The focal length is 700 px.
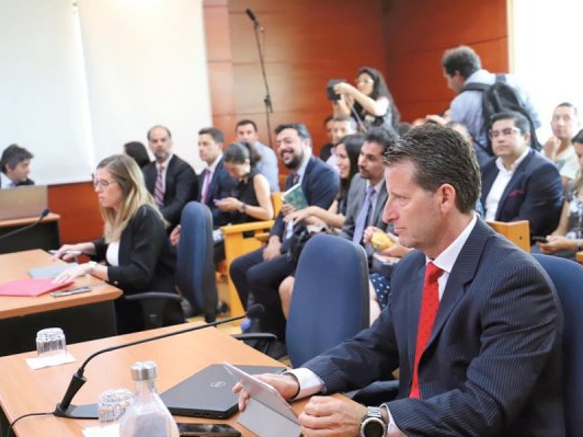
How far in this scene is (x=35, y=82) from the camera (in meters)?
6.81

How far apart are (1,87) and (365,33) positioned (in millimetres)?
4629

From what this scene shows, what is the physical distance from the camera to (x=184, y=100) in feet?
23.9

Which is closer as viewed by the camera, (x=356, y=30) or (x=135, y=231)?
(x=135, y=231)

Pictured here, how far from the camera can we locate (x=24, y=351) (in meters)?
2.85

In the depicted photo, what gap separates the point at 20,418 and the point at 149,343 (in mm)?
600

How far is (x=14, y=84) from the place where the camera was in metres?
6.73

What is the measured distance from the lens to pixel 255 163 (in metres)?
5.60

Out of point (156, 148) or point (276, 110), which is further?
point (276, 110)

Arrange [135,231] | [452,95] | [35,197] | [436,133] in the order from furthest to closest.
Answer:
[452,95] > [35,197] > [135,231] > [436,133]

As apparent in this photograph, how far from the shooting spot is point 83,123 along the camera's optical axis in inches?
276

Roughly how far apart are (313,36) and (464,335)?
784 centimetres

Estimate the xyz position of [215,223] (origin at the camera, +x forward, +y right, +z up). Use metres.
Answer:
(5.29, -0.57, -0.04)

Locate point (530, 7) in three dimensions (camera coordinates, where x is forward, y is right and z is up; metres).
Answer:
(7.01, 2.39, 2.11)

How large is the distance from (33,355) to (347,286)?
0.99m

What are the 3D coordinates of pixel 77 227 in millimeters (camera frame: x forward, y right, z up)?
(7001, -2123, -87)

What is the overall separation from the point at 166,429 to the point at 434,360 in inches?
24.3

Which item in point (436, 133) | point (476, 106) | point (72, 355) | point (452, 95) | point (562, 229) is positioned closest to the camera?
point (436, 133)

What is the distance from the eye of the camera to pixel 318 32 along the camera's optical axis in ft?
29.4

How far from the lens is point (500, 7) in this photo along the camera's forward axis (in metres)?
7.29

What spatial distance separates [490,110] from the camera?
4.81m

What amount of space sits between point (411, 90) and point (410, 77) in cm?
17

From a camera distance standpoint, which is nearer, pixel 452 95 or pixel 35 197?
pixel 35 197
